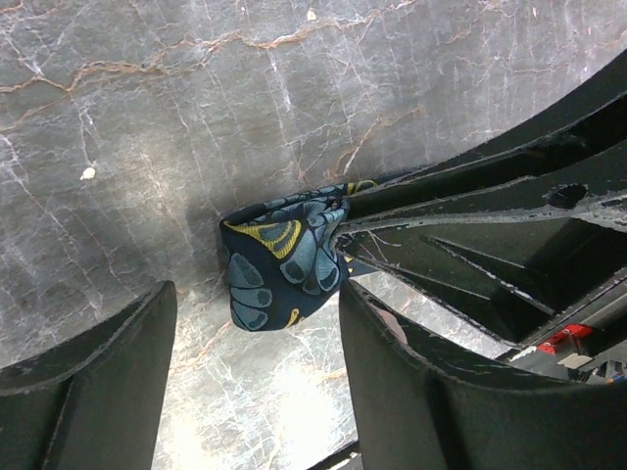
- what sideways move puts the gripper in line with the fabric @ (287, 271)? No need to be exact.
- 11 millimetres to the right
